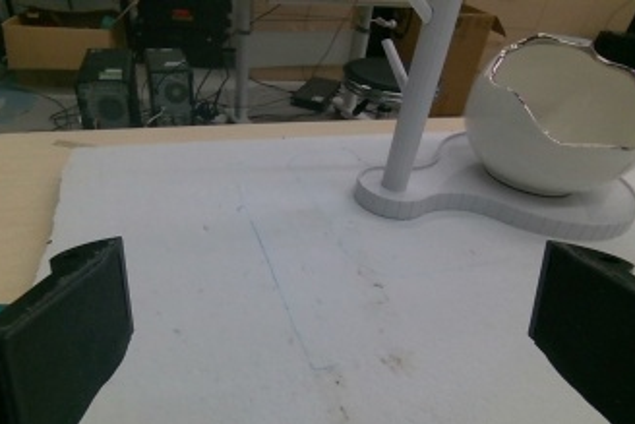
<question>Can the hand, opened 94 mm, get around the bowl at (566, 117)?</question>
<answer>no</answer>
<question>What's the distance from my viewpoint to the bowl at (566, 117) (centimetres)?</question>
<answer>~37.3 cm</answer>
